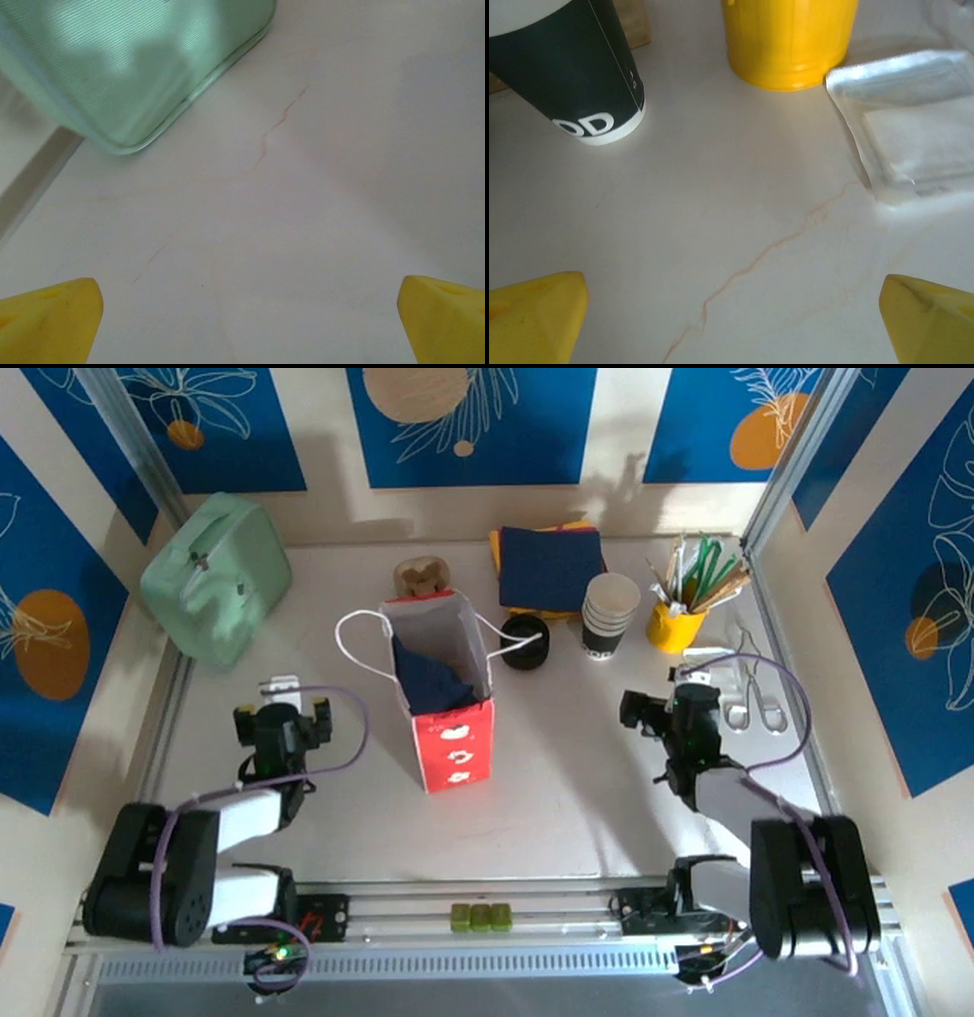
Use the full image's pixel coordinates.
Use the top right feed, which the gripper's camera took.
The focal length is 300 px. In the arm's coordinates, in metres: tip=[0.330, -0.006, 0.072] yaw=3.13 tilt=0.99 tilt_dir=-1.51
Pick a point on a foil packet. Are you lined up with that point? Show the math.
Foil packet: pixel (913, 121)
Spot straight below the gripper: (748, 311)
Gap right in the image ≈ 0.105 m
Gap up in the image ≈ 0.105 m
Image right, in the arm's axes = (cos(yaw), sin(yaw)) = (cos(3.13), sin(3.13)) = (-1.000, 0.012)
Image up, in the arm's axes = (-sin(yaw), cos(yaw)) = (-0.012, -1.000)
Move = gap right * image right + gap up * image up = 0.105 * (-1.000, 0.012) + 0.105 * (-0.012, -1.000) = (-0.106, -0.104) m
Goal = tip + move = (0.330, -0.006) + (-0.106, -0.104) = (0.224, -0.110) m
Distance to move = sqrt((-0.106)^2 + (-0.104)^2) = 0.148 m
Lined up (within 0.02 m)? 0.148 >= 0.02, so no
